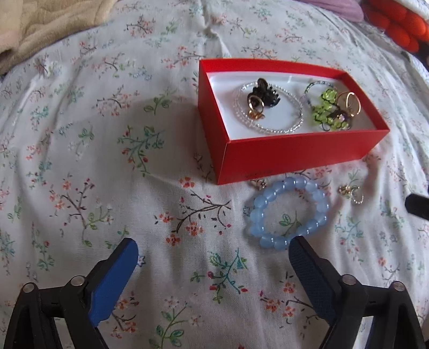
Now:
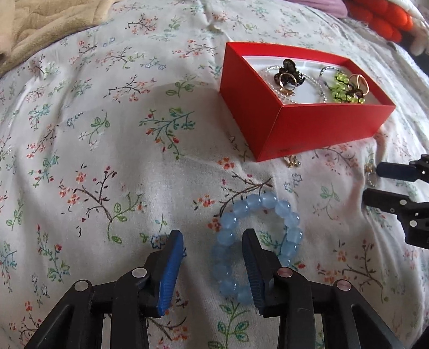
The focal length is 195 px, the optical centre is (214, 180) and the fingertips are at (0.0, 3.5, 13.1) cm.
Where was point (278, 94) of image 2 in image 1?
[245, 118]
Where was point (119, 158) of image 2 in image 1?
[97, 172]
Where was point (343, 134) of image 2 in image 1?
[319, 160]
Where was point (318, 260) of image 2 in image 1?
[261, 287]
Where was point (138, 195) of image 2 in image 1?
[108, 209]
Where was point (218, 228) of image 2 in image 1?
[174, 243]
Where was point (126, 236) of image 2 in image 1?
[95, 242]
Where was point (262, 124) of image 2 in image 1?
[218, 152]
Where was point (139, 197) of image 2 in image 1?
[109, 211]
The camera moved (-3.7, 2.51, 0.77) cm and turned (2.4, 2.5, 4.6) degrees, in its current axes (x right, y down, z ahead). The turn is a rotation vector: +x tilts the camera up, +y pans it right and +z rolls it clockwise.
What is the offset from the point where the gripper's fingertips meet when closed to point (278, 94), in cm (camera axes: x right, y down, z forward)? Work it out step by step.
Same point in image 1: (245, 118)
Lens distortion: too large to triangulate
Depth ~ 13.7 cm
Right of the camera ~ 5.0 cm
Down from the camera ~ -6.7 cm
Offset = (right, down, depth) - fingertips = (5.0, -6.7, 13.7) - (0.0, 3.5, 13.1) = (5.0, -10.2, 0.6) cm
Would closing now pinch that exact spot? no
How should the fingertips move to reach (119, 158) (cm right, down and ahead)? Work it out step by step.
Same point in image 1: (97, 172)
Lens distortion: too large to triangulate
Depth ~ 13.9 cm
Right of the camera ~ -7.5 cm
Down from the camera ~ -1.7 cm
Offset = (right, down, depth) - fingertips = (-7.5, -1.7, 13.9) - (0.0, 3.5, 13.1) = (-7.5, -5.2, 0.8) cm
Would closing now pinch that exact spot? no
